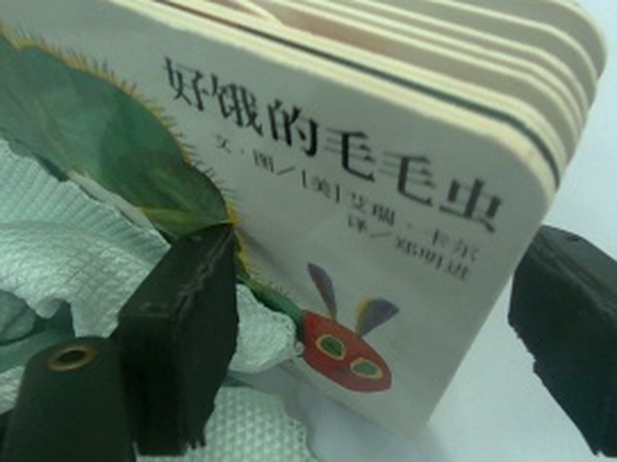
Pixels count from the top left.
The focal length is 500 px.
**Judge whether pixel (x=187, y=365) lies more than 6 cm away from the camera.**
Yes

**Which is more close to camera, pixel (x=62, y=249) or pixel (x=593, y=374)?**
Pixel (x=593, y=374)

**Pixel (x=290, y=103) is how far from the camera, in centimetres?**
6.2 cm

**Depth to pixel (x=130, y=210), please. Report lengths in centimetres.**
13.7 cm

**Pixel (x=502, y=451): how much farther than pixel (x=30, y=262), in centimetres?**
2.3 cm

